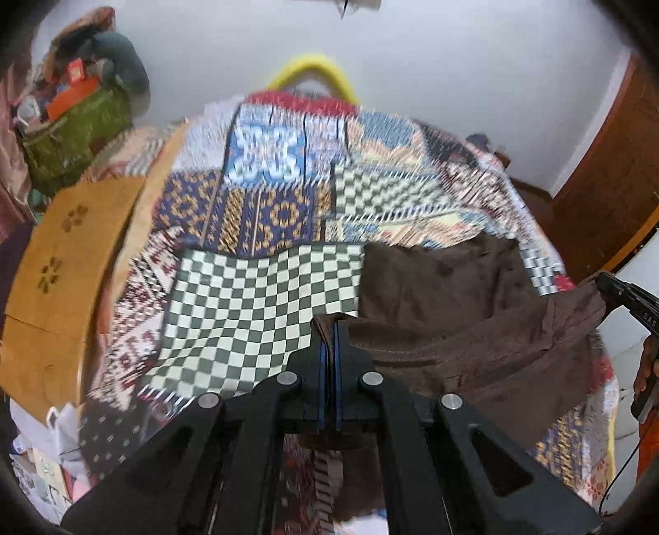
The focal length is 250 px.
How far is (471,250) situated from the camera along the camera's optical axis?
286 mm

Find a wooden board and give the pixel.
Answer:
(66, 264)

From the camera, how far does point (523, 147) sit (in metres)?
1.288

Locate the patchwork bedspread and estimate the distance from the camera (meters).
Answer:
(264, 288), 0.298 meters

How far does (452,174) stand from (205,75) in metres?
1.197

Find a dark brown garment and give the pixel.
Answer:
[466, 325]

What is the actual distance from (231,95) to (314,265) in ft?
3.925

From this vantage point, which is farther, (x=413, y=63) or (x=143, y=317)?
(x=413, y=63)

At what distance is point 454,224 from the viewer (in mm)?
324

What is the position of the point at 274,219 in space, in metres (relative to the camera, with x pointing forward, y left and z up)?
(0.361, 0.081, 0.068)

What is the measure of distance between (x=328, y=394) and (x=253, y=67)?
1.312m

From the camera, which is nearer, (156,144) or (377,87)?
(156,144)

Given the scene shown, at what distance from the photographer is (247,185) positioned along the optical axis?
375 mm

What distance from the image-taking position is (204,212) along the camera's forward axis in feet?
1.062

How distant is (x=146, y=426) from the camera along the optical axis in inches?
5.79

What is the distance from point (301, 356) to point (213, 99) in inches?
54.35

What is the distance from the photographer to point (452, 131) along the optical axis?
1.253 meters

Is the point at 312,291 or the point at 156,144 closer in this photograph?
the point at 312,291

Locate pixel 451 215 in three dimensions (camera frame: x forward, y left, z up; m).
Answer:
(0.333, -0.174, 0.072)

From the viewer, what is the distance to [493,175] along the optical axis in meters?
0.481
